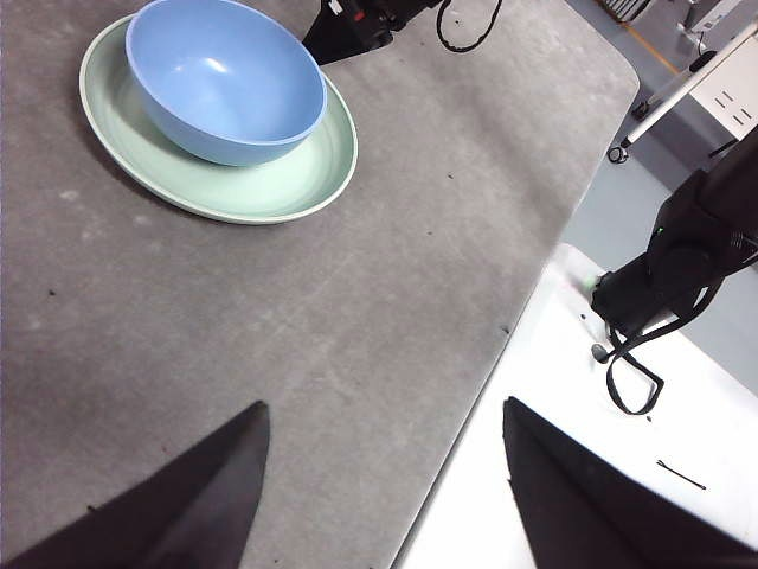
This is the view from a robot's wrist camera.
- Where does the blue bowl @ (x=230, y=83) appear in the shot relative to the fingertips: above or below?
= above
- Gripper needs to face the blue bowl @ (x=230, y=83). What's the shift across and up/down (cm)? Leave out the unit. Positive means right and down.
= (-12.7, -7.1)
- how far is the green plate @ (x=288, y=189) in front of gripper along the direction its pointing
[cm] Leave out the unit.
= 31.1
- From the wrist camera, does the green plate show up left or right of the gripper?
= left
